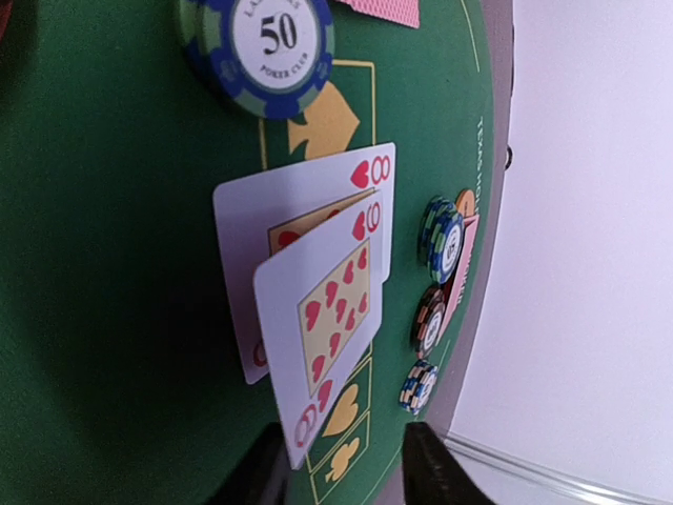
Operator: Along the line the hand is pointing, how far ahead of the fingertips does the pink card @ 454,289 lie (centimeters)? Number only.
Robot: 16.4
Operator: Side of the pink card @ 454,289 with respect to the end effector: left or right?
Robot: right
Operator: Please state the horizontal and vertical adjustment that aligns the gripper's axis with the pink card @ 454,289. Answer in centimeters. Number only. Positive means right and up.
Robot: 8.3, -4.5
